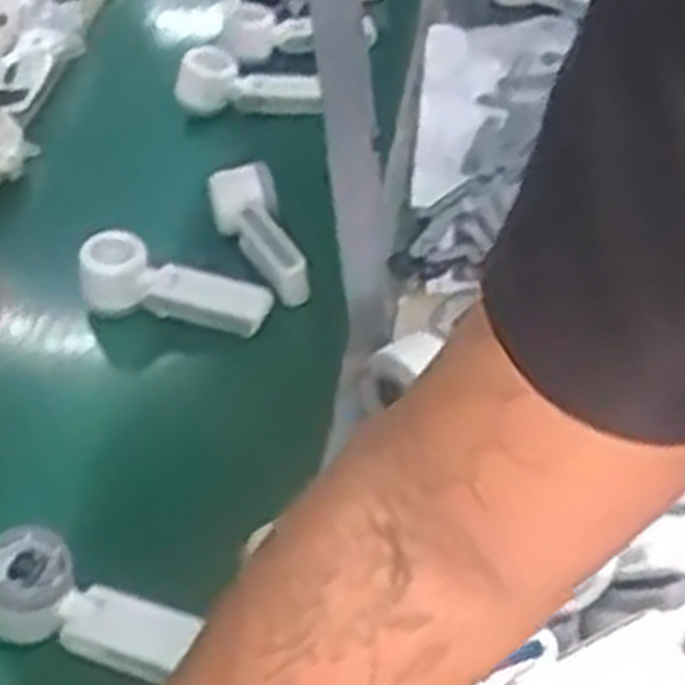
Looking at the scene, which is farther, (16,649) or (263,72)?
(263,72)

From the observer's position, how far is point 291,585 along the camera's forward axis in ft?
1.417

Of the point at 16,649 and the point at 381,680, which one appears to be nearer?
the point at 381,680

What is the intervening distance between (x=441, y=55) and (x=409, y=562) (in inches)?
41.69

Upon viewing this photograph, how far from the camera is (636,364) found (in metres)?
0.338

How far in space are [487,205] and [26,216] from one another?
0.466 meters

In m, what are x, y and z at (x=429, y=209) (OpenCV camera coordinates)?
(0.076, -0.119, 1.171)

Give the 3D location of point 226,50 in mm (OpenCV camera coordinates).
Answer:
(-124, -314, 1385)

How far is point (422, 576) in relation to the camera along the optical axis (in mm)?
420

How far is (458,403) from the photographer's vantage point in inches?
15.04

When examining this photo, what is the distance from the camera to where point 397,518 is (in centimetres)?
41.4

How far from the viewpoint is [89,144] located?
1411mm

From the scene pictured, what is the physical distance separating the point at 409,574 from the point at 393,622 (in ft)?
0.060

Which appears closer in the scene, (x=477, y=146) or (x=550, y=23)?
(x=477, y=146)

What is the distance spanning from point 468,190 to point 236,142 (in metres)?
0.296

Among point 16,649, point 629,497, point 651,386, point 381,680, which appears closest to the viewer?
point 651,386

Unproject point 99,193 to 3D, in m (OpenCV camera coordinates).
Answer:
(-0.264, -0.162, 1.401)

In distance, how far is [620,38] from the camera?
1.008 feet

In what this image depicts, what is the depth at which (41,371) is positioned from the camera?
1070 mm

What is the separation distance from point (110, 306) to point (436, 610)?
70.5 centimetres

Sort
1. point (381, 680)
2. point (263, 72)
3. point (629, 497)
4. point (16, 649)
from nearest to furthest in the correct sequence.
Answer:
point (629, 497) < point (381, 680) < point (16, 649) < point (263, 72)

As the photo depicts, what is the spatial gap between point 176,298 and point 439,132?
32.7cm

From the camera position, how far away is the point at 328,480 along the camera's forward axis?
438 millimetres
